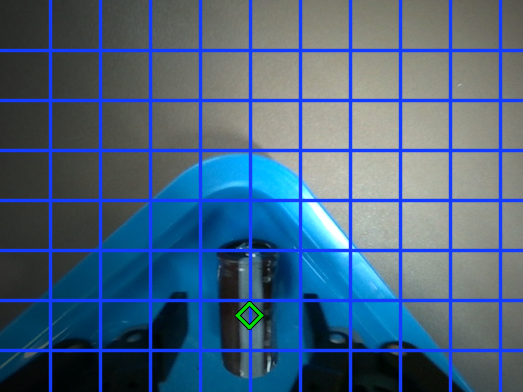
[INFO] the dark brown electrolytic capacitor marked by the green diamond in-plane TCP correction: Right: 0.4 cm, up: 1.3 cm.
